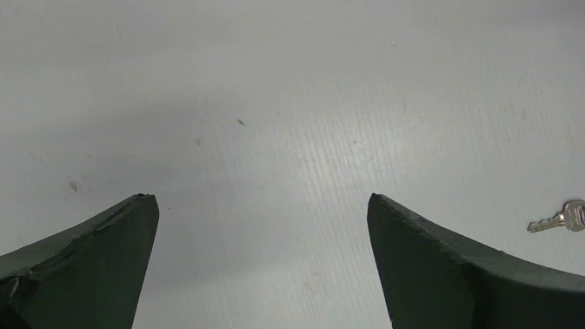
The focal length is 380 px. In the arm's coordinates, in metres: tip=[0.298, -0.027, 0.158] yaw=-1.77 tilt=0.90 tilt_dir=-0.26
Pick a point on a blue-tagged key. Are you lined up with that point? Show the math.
Blue-tagged key: pixel (577, 217)
Spot straight below the gripper: (249, 183)
Offset right in the image ≈ 0.259 m
Offset up in the image ≈ -0.027 m
Image right, in the arm's axes = (cos(yaw), sin(yaw)) = (cos(-1.77), sin(-1.77)) = (-0.198, -0.980)
Image up, in the arm's axes = (-sin(yaw), cos(yaw)) = (0.980, -0.198)
Move = offset right × image right + offset up × image up = 0.259 × (-0.198, -0.980) + (-0.027) × (0.980, -0.198) = (-0.078, -0.248) m
New position = tip + move = (0.298, -0.027) + (-0.078, -0.248) = (0.220, -0.275) m
Length of the move = √((-0.078)² + (-0.248)²) = 0.260 m
Lined up (within 0.02 m)? 0.260 ≥ 0.02, so no
